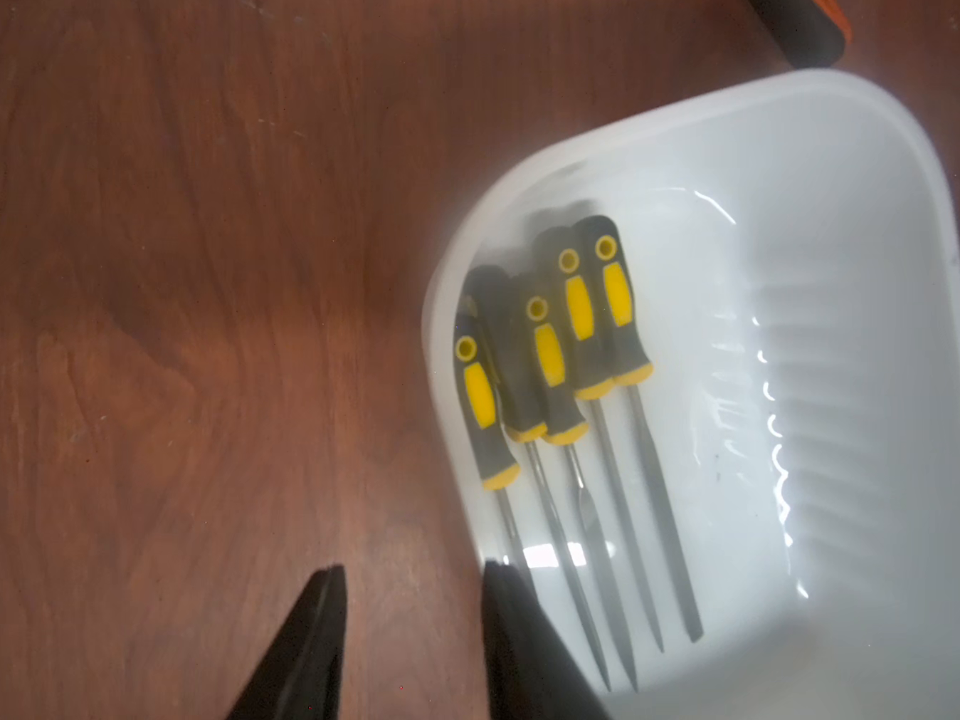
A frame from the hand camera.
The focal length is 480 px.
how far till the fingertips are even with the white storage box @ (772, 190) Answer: Estimated 12.7 centimetres.
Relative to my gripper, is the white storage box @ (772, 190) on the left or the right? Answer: Going by the photo, right.
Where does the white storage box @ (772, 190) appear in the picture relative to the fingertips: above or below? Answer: In the picture, the white storage box @ (772, 190) is above the fingertips.
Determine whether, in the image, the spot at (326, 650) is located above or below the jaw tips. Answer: In the image, the spot at (326, 650) is below the jaw tips.
